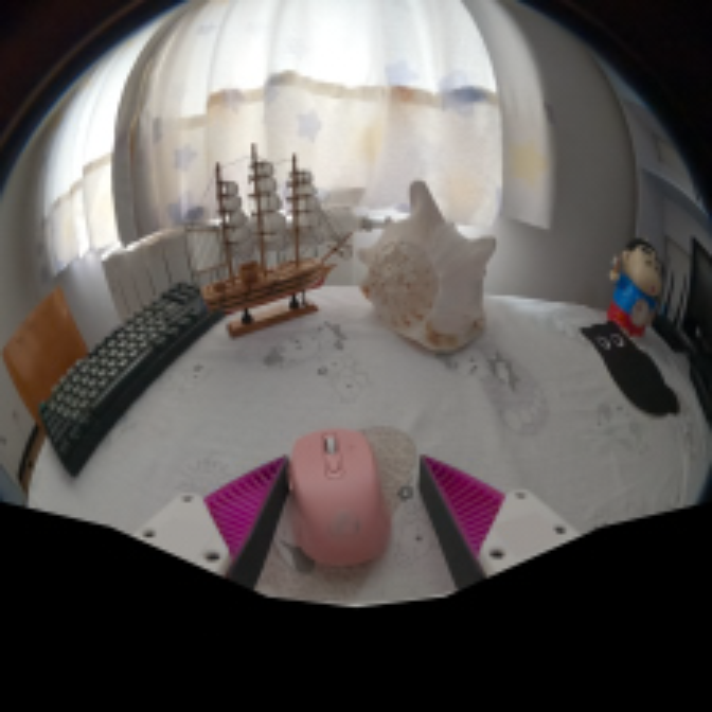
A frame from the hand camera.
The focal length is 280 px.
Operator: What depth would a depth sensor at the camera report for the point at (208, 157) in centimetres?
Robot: 44.9 cm
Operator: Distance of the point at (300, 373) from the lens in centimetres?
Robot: 28.6 cm
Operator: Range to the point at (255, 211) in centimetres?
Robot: 27.1 cm
